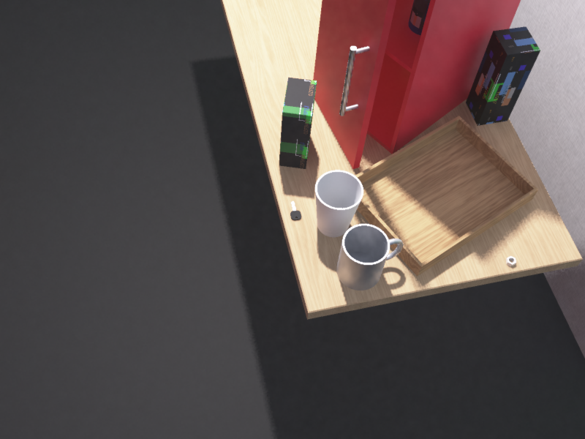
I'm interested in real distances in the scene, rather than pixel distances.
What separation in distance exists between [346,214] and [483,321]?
990mm

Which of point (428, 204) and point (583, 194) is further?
point (583, 194)

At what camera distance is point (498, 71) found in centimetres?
139.4

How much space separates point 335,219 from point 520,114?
112.4 cm

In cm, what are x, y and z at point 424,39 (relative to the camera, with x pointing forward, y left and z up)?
(120.4, -22.5, 30.6)

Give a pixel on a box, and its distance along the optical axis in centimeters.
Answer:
[297,122], 131.8 centimeters

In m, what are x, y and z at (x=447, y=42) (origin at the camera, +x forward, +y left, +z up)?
(1.278, -0.280, 0.321)

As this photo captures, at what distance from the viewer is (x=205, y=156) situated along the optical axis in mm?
2358

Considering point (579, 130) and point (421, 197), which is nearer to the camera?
point (421, 197)

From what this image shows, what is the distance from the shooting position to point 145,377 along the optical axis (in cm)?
193.4

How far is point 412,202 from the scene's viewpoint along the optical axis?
1401mm

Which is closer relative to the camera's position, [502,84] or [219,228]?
[502,84]

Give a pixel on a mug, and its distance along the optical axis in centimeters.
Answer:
[367,251], 132.2 centimeters

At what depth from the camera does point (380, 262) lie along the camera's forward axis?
3.995ft

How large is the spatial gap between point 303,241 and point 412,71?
37.2 centimetres

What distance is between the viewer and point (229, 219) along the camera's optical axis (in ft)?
7.315

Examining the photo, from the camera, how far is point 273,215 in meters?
2.246

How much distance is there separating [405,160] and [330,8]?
1.146ft

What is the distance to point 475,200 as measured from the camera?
1412 mm
